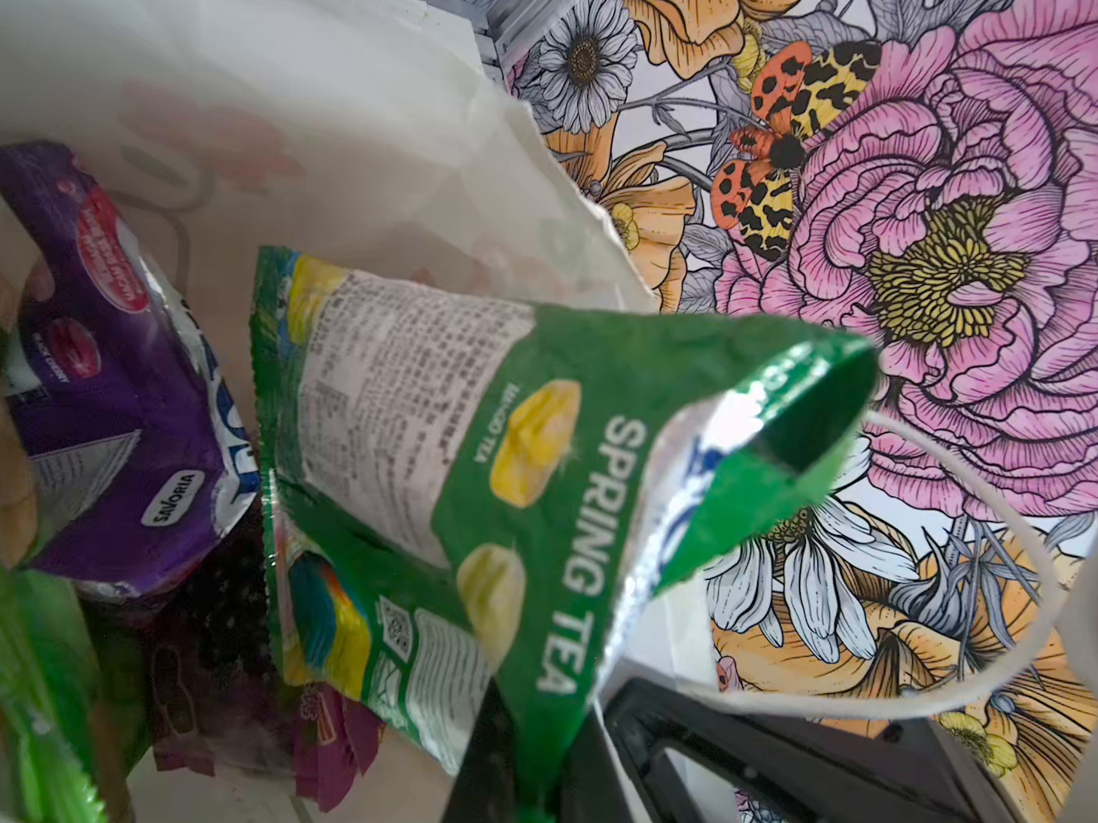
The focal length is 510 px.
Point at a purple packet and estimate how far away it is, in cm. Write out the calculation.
Pixel: (121, 404)
Edge pixels: (93, 179), (154, 593)
Span in pixels = sqrt((154 - 93)**2 + (593 - 179)**2) = 418 px
True span ~ 10.6 cm
Depth = focal length * true span / span in pixels = 510 * 10.6 / 418 = 12.9 cm
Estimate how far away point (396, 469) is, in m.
0.087
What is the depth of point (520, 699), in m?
0.068
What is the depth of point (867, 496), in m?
0.443
